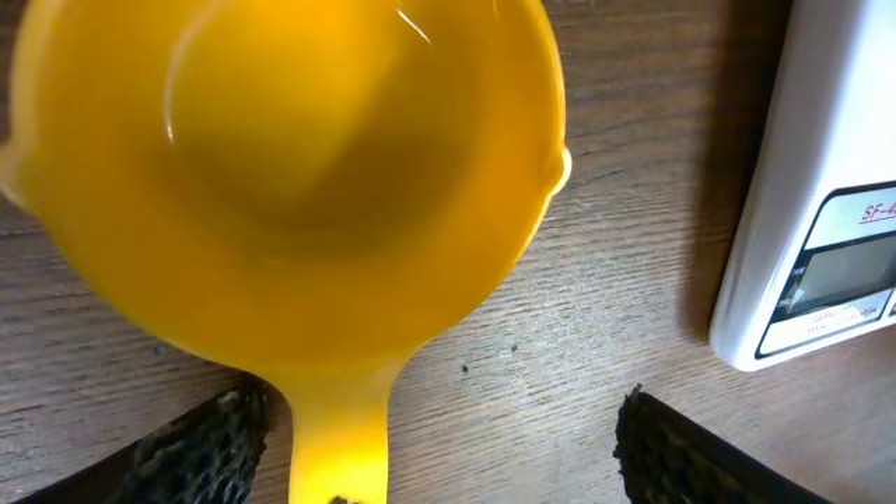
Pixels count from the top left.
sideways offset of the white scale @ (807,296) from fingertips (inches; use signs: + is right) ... +4.3
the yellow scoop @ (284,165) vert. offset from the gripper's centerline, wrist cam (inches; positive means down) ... -2.0
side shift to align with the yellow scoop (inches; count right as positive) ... -1.1
